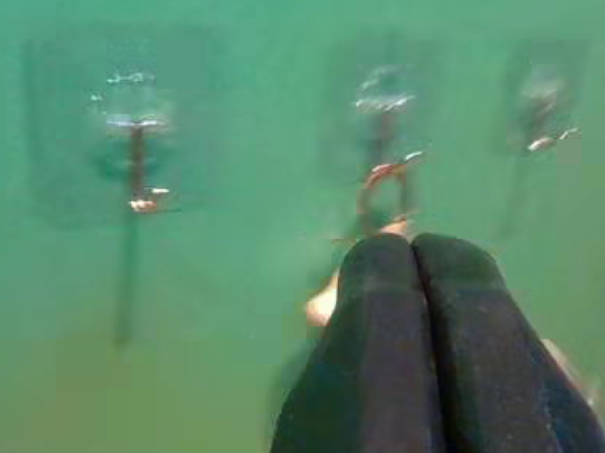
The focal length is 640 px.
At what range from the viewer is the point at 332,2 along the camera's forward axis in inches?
7.55

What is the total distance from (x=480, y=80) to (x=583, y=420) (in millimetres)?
198

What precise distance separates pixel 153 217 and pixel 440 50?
0.11 m

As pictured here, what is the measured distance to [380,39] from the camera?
8.17 inches

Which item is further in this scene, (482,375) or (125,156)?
(125,156)

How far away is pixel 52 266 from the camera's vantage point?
0.598ft

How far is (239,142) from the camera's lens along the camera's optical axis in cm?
19.7

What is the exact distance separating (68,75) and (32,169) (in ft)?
0.08

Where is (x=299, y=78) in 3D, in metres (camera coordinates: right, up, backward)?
(-0.001, 0.046, -0.198)

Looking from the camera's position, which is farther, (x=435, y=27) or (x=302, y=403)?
(x=435, y=27)

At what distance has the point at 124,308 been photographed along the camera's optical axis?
0.20m

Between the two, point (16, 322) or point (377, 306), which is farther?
point (16, 322)

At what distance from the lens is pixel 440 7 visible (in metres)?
0.21

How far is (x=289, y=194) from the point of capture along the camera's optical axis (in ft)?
0.70

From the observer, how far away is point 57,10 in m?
0.15

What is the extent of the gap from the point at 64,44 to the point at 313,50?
72 millimetres

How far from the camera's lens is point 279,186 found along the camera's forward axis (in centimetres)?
21.1

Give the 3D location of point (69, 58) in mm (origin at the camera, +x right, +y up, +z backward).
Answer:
(-57, 41, -161)

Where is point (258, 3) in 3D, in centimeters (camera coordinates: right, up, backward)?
(-1.2, 6.3, -18.0)

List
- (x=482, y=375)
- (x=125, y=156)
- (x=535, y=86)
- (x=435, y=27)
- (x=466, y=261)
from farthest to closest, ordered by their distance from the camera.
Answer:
1. (x=535, y=86)
2. (x=435, y=27)
3. (x=125, y=156)
4. (x=466, y=261)
5. (x=482, y=375)

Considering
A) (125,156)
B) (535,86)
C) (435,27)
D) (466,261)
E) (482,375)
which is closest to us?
(482,375)

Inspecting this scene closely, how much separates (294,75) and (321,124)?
0.02 m

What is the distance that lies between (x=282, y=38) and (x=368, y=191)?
66mm
